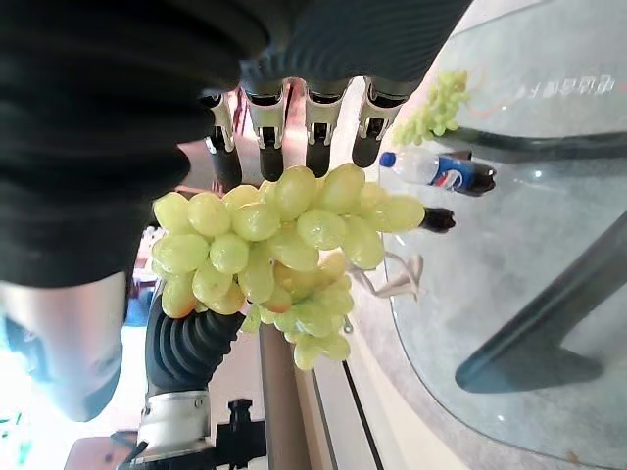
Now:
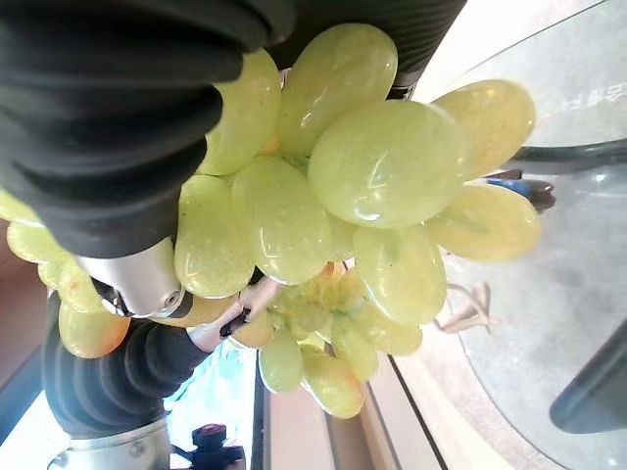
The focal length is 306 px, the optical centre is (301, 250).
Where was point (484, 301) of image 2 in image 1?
[416, 272]
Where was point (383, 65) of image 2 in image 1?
moved
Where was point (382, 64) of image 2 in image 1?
moved
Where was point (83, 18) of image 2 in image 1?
on the gripper
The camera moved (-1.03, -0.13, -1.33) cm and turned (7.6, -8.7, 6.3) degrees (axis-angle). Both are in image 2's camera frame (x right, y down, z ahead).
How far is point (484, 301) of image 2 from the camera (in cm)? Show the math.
In image 1: (416, 272)
Lens distortion: small
With the camera's turn undone = (416, 272) rotated by (-7.6, 8.7, -6.3) degrees = (479, 300)
Disparity in x = 479 − 484 = -5 px, too small to triangulate
Depth by eye ≈ 73.5 cm
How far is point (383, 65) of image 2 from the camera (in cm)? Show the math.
In image 1: it moved, so can't triangulate
Depth by eye ≈ 7.5 cm
